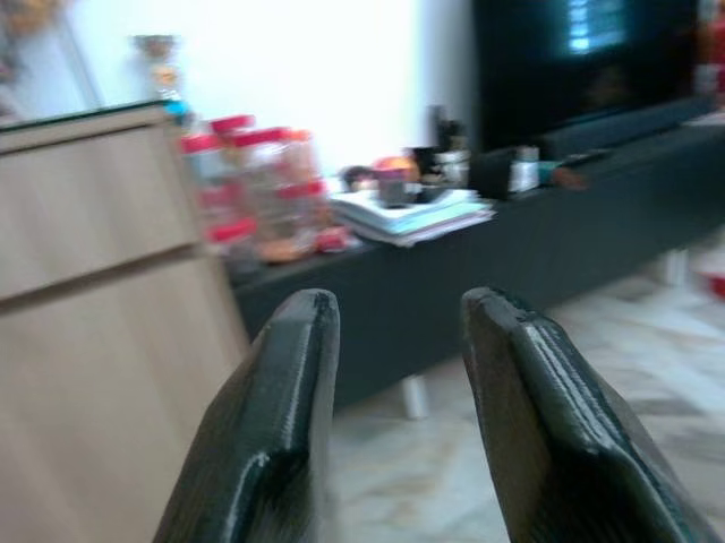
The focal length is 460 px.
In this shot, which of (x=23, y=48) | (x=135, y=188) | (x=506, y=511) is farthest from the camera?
(x=23, y=48)

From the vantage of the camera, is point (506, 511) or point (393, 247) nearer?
point (506, 511)

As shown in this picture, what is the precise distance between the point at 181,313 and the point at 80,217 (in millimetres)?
165

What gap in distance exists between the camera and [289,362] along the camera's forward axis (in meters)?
0.067

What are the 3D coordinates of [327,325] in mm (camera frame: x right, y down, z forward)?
(-6, 10, 81)

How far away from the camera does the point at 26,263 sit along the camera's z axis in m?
0.514

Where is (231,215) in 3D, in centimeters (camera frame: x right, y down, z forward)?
(-23.9, -9.6, 83.5)

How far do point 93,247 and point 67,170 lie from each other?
9.0 cm

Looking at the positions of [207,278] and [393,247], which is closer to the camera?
[207,278]

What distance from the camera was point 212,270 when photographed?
0.606m

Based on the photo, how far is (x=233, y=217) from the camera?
83.4 cm

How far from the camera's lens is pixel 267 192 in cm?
87.5

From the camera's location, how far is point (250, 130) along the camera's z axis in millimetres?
924

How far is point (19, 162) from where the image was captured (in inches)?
19.09

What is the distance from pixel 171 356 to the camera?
0.615 metres

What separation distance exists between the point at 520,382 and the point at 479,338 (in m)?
0.020

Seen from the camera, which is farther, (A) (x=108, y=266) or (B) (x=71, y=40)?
(B) (x=71, y=40)

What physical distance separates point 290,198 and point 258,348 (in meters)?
0.842

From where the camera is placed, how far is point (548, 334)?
70 millimetres

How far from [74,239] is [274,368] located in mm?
562

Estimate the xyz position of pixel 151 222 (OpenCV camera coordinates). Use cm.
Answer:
(-25.7, -5.6, 55.6)

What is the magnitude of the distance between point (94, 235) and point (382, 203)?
554 mm

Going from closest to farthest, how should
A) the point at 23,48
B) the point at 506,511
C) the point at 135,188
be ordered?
the point at 506,511, the point at 135,188, the point at 23,48
